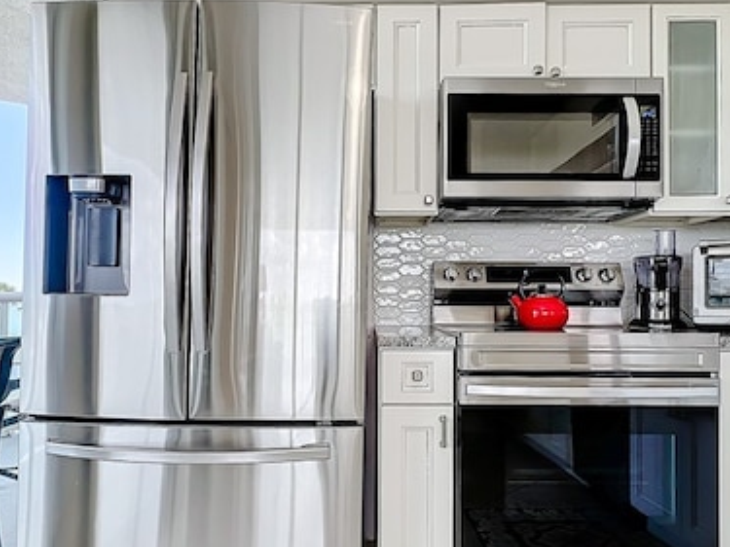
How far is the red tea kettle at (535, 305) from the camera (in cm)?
209.2
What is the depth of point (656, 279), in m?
2.256
